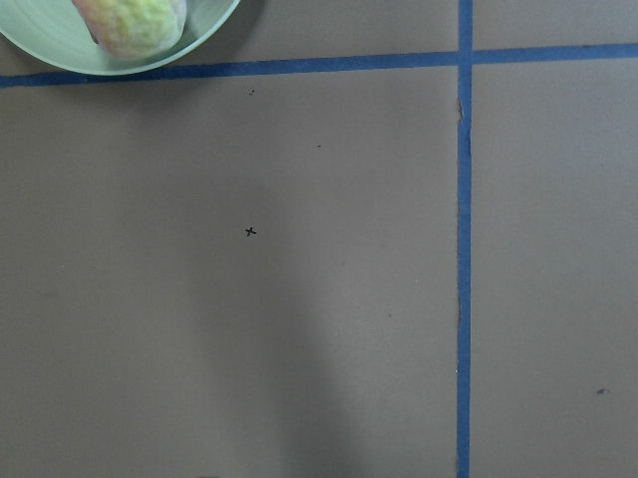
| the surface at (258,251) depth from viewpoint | 0.368 metres |
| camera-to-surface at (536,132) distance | 0.346 metres |
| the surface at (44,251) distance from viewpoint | 0.375 metres |
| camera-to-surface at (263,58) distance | 0.348 metres |
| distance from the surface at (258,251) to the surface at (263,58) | 0.148 metres |
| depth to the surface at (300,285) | 0.369 metres |
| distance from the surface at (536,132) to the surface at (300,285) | 0.215 metres |
